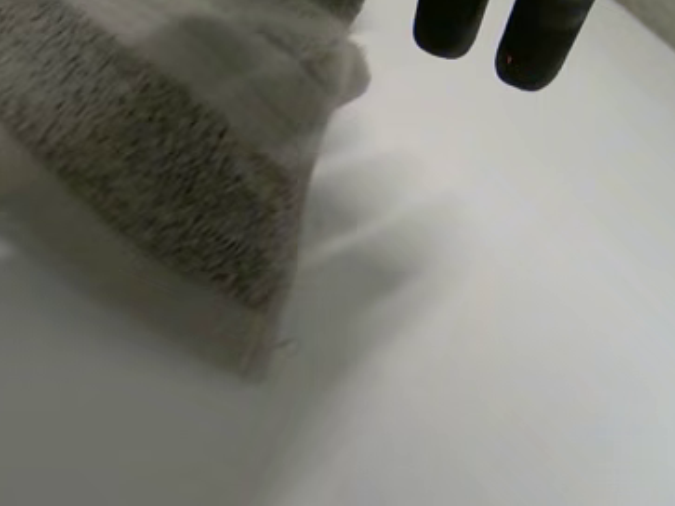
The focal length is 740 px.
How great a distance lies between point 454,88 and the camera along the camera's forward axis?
41.4 centimetres

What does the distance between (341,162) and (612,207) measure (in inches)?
6.76

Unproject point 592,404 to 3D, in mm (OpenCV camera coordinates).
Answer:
(104, 63, 323)

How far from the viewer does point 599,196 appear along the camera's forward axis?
1.390 feet

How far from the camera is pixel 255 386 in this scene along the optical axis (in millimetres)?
251

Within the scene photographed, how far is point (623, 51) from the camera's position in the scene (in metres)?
0.58

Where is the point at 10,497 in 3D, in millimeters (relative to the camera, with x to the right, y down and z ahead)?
(-92, 69, 197)

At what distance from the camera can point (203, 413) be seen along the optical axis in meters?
0.24

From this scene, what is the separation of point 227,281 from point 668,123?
38.9 centimetres

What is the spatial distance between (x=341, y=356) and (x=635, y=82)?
0.38 meters

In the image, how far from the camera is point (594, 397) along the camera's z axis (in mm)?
326

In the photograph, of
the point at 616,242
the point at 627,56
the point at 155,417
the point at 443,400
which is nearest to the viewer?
the point at 155,417

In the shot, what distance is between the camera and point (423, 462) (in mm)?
267

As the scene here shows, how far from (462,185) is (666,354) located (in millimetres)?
122

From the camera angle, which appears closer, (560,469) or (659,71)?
(560,469)

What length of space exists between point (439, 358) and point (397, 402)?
0.104 feet

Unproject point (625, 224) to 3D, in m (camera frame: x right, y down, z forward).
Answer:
(0.153, -0.016, 0.419)

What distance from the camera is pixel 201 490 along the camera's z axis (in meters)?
0.22

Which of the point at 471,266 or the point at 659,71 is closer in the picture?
the point at 471,266

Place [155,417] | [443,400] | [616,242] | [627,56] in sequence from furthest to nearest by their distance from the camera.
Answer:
[627,56], [616,242], [443,400], [155,417]

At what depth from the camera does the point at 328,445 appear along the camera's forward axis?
252 millimetres

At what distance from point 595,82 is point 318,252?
0.30 m

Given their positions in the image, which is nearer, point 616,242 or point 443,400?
point 443,400
